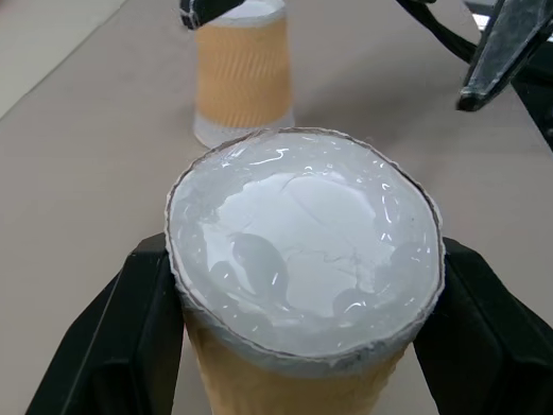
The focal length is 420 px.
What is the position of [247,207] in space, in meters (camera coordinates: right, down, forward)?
(-0.006, 0.000, 0.082)

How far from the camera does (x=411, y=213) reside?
8.1cm

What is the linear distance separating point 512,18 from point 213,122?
0.202m

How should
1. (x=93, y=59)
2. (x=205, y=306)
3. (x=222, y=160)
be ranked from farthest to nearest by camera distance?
1. (x=93, y=59)
2. (x=222, y=160)
3. (x=205, y=306)

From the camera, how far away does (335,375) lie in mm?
67

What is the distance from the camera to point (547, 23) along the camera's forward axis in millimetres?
81

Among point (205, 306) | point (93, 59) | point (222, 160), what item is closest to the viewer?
point (205, 306)

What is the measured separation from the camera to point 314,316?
0.223ft

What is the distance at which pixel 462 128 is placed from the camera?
0.959 ft

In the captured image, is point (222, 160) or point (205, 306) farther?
point (222, 160)

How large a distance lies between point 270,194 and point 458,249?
3.8 centimetres

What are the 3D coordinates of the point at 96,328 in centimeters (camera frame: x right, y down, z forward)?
(-2.8, 1.9, 6.4)

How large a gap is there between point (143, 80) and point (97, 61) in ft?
0.209

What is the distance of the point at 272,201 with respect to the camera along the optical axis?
8.3 centimetres

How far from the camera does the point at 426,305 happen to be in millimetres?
71

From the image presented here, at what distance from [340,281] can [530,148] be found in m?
0.263

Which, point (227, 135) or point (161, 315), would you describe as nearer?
point (161, 315)

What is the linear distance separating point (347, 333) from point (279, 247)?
1.9 cm

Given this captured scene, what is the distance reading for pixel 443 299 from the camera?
0.256 ft

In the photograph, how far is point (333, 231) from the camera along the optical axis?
0.079 meters

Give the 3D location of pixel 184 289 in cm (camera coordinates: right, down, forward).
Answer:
(-1.6, 1.4, 7.1)

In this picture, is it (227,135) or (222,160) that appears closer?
(222,160)

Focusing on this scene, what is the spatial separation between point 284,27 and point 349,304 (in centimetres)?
21.9
